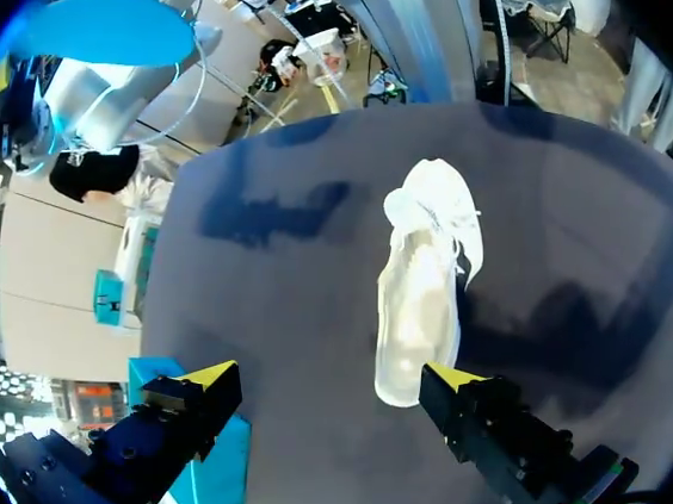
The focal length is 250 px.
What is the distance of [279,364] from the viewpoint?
383mm

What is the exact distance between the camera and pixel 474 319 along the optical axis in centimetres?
26.8

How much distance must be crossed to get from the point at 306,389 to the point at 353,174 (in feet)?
1.163

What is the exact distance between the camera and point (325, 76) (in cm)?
169.0

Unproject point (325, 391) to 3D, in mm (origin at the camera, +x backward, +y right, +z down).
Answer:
(-334, -16, 207)

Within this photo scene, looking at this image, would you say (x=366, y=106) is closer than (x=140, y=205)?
Yes

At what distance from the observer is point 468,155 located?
12.56 inches

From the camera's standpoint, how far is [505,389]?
0.201 feet

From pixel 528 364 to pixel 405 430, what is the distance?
0.182 m

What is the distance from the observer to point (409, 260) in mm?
228

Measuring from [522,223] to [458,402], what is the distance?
0.297 meters

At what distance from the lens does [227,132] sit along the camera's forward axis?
2.109 m

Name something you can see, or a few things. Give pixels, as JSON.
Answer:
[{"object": "shoe", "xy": [424, 282]}]

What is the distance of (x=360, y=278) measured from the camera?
0.354 metres

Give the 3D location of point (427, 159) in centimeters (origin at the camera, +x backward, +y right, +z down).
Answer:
(-34.9, 13.8, -14.3)

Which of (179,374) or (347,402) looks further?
(179,374)

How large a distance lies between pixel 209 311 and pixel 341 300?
0.333 m

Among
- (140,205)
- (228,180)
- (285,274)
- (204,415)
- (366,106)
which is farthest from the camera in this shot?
(140,205)
